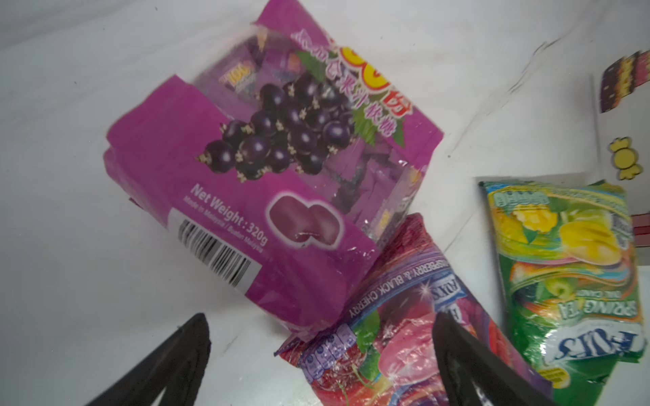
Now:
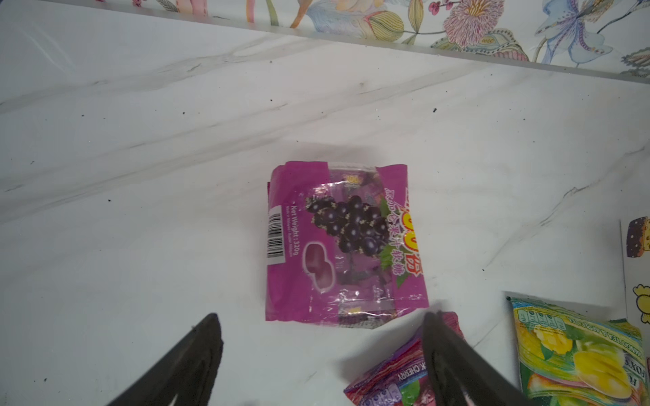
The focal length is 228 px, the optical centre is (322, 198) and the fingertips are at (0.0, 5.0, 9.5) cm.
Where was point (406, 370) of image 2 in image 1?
[360, 301]
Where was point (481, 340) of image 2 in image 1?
[453, 240]
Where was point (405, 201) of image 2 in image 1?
[326, 37]
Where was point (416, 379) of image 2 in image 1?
[374, 309]
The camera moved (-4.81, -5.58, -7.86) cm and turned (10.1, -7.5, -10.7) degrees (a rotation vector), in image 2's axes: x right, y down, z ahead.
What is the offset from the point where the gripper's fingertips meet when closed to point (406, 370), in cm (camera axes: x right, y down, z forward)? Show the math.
Same point in image 1: (360, 301)
Lens distortion: small
Corrected for the turn = (360, 301) rotated by (-10.1, 7.5, 10.7) degrees = (370, 367)
Disparity in x = 370 - 406 = -36 px
Pixels from centre = 370 - 322 = 48 px
Depth = (focal length * move right - pixels from centre * move ahead) / disparity = (228 * (-4.81) - 48 * (-7.86)) / (-36) = (-1096.68 - (-377.28)) / (-36) = -719.4 / (-36) = 20.0 cm
Right of the camera: about 7.4 cm
Down from the camera: about 14.2 cm
Offset = (right, down, depth) - fingertips = (7.4, 14.2, 20.0) - (0.0, 5.0, 9.5) = (7.4, 9.2, 10.5) cm
Between the fingers? no
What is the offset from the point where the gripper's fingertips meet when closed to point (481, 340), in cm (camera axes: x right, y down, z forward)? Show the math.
Same point in image 1: (453, 240)
Lens distortion: small, but non-square pixels can throw off triangulation
Estimated depth: about 24.5 cm
Right of the camera: about 17.2 cm
Down from the camera: about 14.4 cm
Offset = (right, down, depth) - fingertips = (17.2, 14.4, 24.5) - (0.0, 5.0, 9.5) = (17.2, 9.4, 15.0) cm
Between the fingers? no
